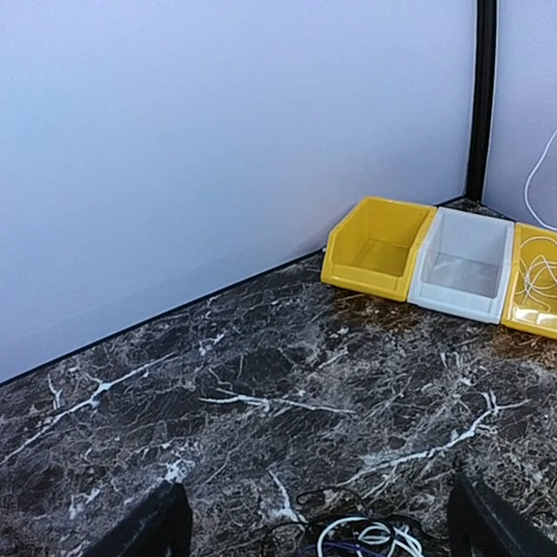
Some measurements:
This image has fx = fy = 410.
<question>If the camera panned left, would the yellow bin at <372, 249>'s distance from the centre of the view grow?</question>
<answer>yes</answer>
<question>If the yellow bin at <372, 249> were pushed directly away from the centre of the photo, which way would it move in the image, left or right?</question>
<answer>right</answer>
